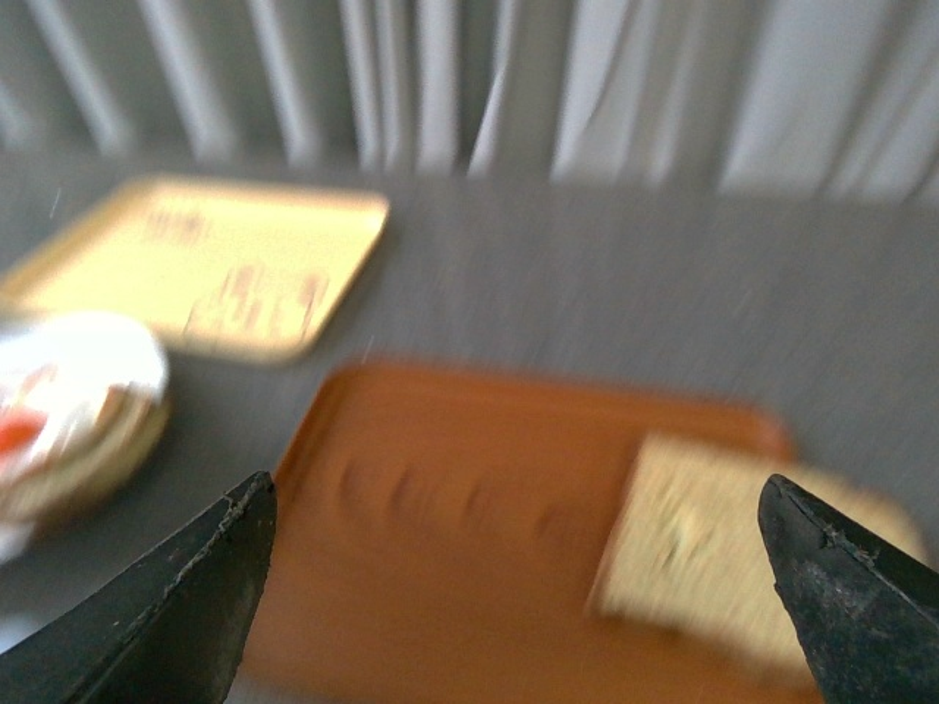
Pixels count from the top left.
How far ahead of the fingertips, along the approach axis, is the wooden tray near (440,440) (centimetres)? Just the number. 22.3
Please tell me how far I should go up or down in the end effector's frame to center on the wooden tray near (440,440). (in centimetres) down by 16.4
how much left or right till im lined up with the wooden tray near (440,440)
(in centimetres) left by 2.7
